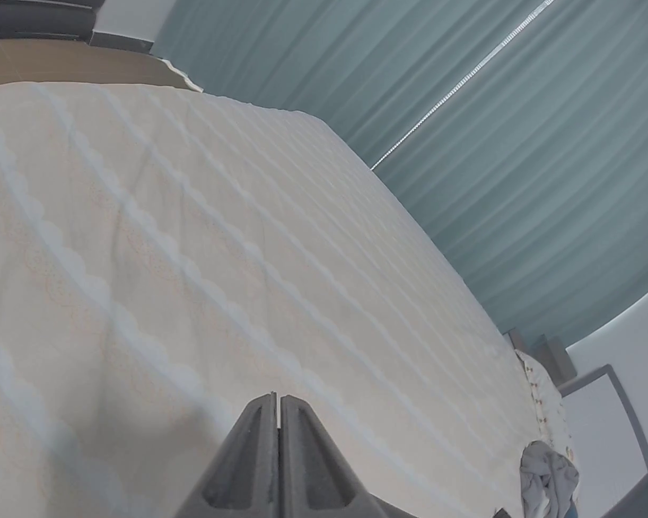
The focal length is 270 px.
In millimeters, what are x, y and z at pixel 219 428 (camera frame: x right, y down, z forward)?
(-64, 110, 151)

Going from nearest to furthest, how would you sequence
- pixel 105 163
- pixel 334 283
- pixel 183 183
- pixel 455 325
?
pixel 105 163
pixel 183 183
pixel 334 283
pixel 455 325

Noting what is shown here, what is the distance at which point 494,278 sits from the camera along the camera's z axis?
1442 millimetres

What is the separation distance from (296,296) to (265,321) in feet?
0.197

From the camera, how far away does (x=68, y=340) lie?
0.368 ft

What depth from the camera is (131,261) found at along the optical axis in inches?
6.84

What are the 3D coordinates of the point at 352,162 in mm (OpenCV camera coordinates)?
(109, -344, 964)

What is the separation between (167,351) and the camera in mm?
156

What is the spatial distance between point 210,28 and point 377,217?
5.240 ft

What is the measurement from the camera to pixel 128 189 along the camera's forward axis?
20.6 cm

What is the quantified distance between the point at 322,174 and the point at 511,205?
45.51 inches

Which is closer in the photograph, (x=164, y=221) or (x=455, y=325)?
(x=164, y=221)

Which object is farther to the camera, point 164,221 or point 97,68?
point 97,68

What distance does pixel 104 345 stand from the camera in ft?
0.418

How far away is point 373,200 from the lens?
812 millimetres

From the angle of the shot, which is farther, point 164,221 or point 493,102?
point 493,102

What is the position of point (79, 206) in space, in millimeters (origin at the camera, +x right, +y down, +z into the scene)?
(-189, -43, 161)

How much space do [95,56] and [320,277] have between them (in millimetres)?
1877

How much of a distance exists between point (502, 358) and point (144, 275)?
3.908 ft

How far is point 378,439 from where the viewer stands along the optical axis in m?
0.249

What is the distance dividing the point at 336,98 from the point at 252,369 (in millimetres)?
1412

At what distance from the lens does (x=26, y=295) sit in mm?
104

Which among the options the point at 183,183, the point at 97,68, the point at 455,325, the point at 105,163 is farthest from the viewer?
the point at 97,68
